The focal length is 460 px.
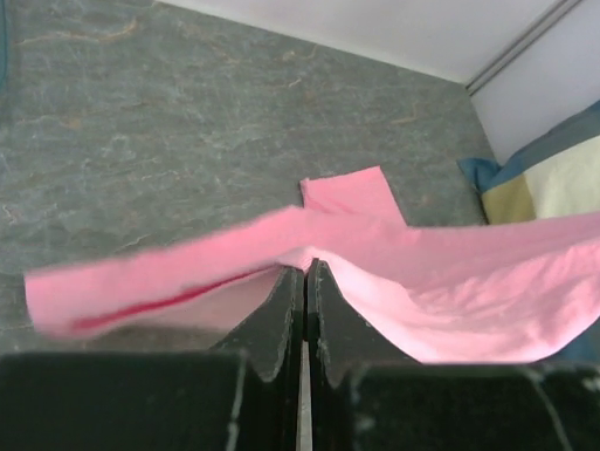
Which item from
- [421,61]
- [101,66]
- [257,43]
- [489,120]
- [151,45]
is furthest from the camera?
[489,120]

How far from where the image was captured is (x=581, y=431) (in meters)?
0.03

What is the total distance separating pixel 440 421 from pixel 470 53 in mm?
1126

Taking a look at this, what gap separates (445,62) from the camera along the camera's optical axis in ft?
3.36

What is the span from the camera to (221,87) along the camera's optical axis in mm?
715

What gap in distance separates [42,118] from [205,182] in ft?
0.69

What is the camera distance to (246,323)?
0.302 feet

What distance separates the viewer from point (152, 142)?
614 millimetres

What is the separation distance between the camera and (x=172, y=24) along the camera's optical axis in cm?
72.3

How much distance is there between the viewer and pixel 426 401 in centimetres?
3.2

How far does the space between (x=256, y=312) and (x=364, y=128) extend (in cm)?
77.4

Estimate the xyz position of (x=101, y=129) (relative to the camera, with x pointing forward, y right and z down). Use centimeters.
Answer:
(58.7, -25.5, -12.3)

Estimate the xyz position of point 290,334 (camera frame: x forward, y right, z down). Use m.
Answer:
(0.088, -0.002, 0.021)

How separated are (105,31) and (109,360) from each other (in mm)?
737

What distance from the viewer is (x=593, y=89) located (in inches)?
34.09

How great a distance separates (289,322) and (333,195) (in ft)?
2.09

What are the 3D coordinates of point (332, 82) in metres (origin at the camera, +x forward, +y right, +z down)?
(0.849, 0.061, -0.268)

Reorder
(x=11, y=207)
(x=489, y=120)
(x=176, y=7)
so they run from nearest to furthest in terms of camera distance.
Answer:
(x=11, y=207)
(x=176, y=7)
(x=489, y=120)

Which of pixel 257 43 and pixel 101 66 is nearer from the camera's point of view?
pixel 101 66

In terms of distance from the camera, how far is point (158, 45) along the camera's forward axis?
0.69m

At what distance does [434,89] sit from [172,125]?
62.6 centimetres

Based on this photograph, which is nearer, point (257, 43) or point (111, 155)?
point (111, 155)

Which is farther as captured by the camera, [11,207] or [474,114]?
[474,114]
